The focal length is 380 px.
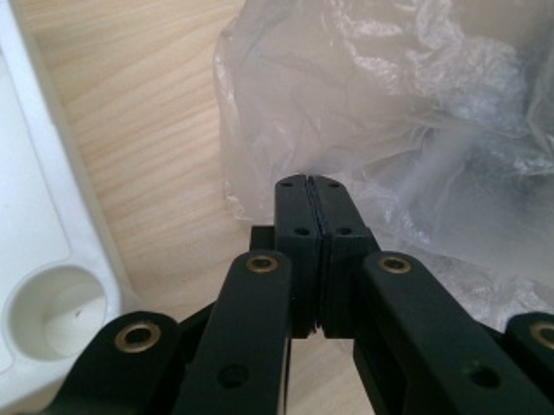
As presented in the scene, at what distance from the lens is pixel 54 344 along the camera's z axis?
0.224 feet

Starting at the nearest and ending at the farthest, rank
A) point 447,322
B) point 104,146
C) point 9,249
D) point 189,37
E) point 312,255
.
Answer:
point 447,322 < point 312,255 < point 9,249 < point 104,146 < point 189,37

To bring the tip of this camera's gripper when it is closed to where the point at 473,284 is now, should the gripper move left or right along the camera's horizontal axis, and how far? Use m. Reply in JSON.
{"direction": "right", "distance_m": 0.070}

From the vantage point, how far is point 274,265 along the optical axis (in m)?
0.076

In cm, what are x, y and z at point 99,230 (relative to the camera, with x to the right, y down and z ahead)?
(-3.4, 0.4, 7.1)

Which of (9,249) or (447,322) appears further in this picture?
(9,249)

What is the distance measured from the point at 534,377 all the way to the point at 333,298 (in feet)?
0.130

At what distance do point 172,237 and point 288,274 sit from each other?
9.0cm

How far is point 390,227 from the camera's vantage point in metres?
0.157

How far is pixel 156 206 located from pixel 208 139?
39mm

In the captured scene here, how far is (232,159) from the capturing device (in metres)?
0.166

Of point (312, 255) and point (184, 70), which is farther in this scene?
point (184, 70)

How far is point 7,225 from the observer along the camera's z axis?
0.480ft

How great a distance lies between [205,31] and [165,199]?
96 mm

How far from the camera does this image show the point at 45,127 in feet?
0.251

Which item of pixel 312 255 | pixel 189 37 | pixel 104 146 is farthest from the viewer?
pixel 189 37

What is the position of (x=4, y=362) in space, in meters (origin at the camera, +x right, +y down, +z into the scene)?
(-0.094, 0.053, 0.129)

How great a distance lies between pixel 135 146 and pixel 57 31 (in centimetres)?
7.8

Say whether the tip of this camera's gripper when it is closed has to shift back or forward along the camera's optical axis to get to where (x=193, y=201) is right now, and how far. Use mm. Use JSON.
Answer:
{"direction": "forward", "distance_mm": 46}

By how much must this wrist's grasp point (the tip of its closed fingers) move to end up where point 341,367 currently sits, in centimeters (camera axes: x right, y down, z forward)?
(1.3, 5.8, 2.8)

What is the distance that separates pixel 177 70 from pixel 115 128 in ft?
0.140

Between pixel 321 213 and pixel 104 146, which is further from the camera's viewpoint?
pixel 104 146

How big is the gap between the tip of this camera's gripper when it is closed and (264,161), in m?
0.058

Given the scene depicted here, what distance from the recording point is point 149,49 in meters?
0.186

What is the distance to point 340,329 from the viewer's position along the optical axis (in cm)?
8.5

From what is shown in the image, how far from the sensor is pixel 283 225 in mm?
89

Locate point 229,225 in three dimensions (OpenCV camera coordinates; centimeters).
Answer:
(-2.0, 0.7, 15.6)
